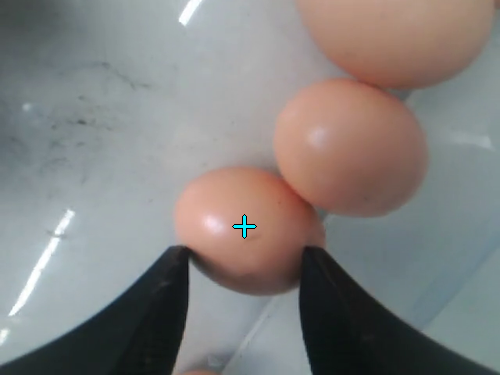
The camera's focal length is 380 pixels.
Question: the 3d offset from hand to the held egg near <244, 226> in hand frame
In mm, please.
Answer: 1 mm to the left, then 17 mm up, then 1 mm back.

